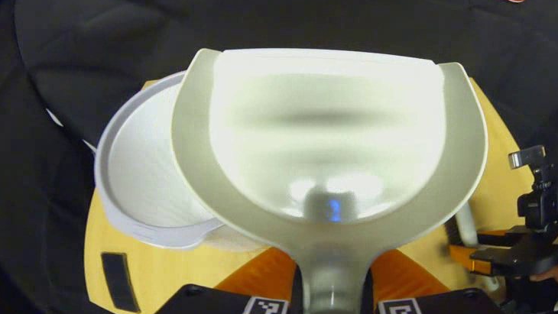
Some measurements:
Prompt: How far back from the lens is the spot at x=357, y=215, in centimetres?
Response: 14.5 centimetres

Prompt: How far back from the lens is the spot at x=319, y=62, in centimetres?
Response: 16.1 centimetres

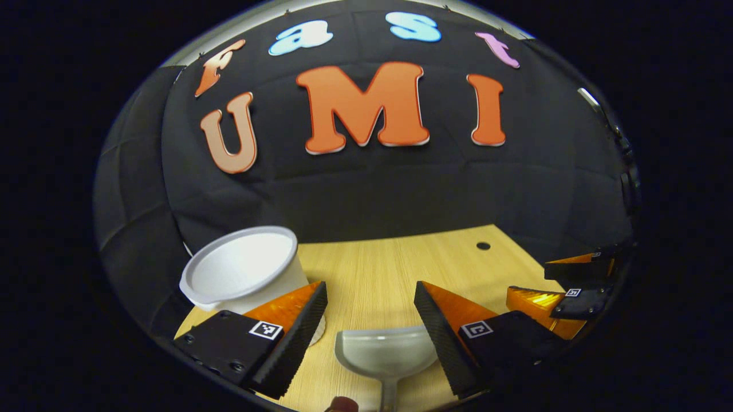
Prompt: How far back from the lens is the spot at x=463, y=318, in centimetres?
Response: 7.0 centimetres

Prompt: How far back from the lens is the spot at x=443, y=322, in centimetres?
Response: 7.1 centimetres

